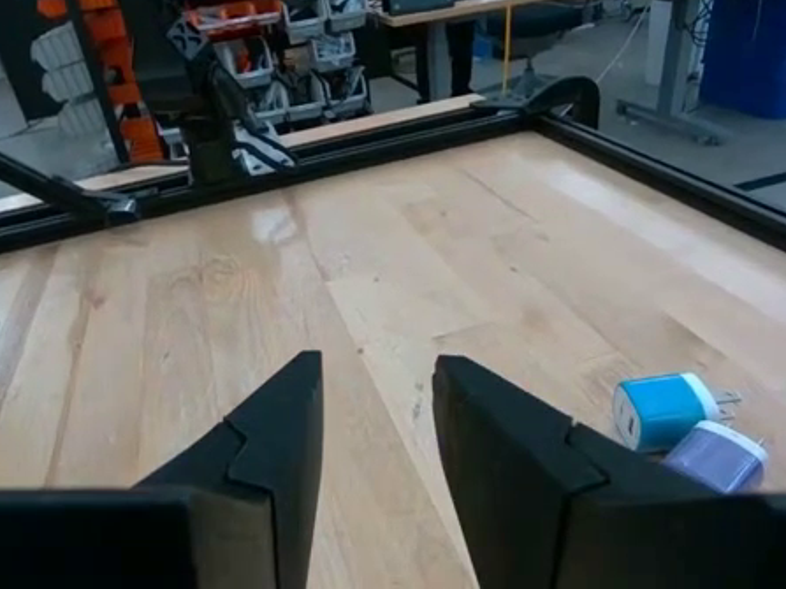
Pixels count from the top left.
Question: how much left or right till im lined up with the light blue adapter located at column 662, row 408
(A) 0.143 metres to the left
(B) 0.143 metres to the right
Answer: B

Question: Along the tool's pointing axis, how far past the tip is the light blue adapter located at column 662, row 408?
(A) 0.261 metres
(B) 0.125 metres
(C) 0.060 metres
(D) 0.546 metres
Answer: B

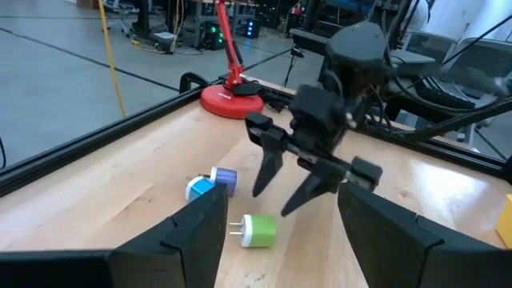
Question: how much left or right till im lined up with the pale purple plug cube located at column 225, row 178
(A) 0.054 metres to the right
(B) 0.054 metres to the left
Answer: B

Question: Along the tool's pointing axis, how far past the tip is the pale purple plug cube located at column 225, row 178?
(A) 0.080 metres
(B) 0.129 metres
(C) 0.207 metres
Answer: C

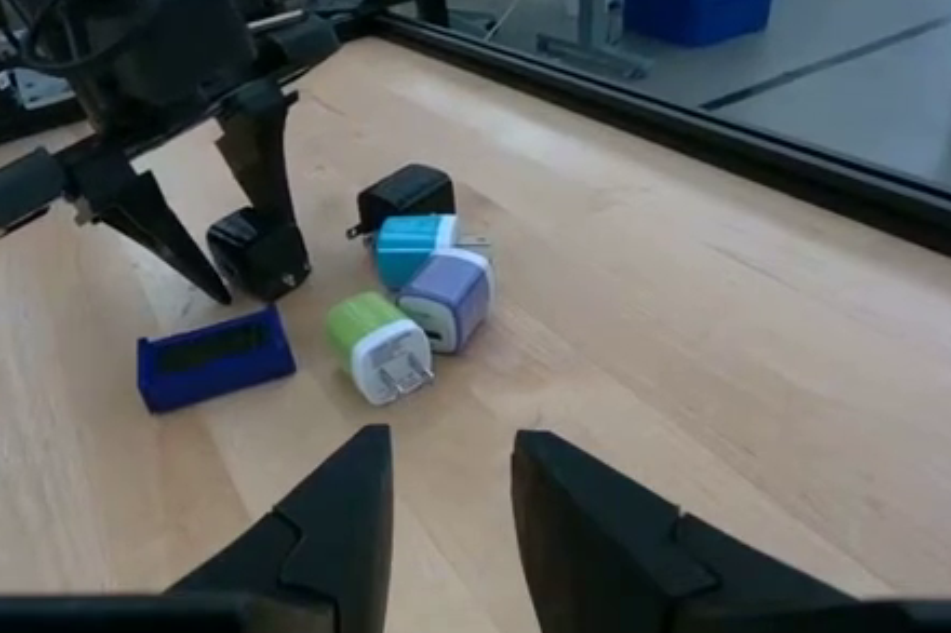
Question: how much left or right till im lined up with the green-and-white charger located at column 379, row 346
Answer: 0.012 metres to the left.

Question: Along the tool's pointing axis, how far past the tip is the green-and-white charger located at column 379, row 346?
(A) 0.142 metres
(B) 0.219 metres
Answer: A

